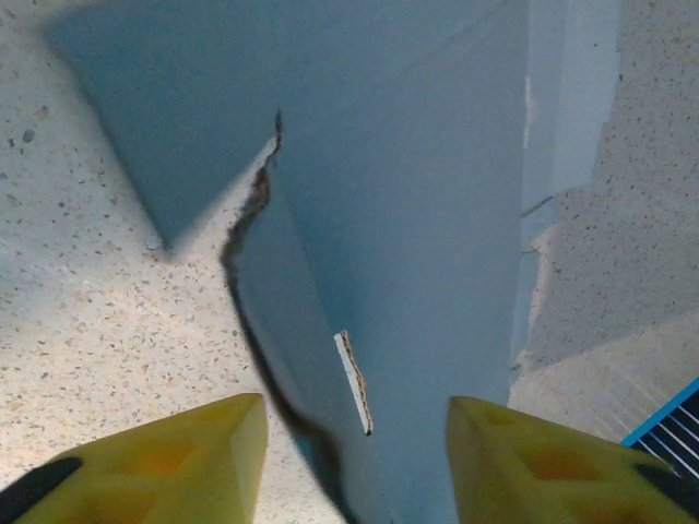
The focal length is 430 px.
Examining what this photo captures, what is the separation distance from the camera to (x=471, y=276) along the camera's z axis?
29.5 centimetres

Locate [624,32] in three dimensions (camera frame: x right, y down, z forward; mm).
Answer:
(155, -129, 237)

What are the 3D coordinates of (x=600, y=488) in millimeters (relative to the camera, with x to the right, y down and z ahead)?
(34, 31, 57)

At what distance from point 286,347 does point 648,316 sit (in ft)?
1.21

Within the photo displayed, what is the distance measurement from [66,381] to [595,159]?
0.34 m

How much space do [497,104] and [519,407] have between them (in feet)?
1.02

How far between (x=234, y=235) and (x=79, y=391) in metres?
0.12

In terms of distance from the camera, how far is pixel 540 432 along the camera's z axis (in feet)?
0.23

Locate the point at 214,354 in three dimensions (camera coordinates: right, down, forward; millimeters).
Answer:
(-79, 55, 250)

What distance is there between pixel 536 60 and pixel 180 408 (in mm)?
288

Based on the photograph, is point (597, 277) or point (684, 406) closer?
point (597, 277)

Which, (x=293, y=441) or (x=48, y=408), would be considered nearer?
(x=48, y=408)

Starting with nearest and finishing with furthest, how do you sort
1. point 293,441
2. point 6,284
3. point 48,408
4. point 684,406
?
point 6,284 → point 48,408 → point 293,441 → point 684,406

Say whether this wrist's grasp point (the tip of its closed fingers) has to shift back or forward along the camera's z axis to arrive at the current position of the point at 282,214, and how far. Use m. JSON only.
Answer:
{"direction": "forward", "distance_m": 0.126}

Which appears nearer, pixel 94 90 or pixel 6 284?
pixel 94 90

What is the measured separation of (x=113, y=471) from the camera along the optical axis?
6.1 cm

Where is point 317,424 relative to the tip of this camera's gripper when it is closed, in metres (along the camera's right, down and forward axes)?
(-0.025, 0.085, 0.217)

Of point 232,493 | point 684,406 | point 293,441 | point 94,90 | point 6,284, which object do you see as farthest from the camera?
point 684,406

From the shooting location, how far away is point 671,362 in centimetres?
50.0

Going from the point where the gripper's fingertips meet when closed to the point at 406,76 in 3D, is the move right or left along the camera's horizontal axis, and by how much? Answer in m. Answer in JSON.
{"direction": "right", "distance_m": 0.027}

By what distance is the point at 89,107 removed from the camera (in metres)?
0.17

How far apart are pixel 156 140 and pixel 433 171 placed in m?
0.14

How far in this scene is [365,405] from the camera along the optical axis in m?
0.32

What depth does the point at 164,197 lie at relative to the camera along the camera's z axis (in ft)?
0.64

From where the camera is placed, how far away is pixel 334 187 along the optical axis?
22.2 cm

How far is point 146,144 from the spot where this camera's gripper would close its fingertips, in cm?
14.9

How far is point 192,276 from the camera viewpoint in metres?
0.22
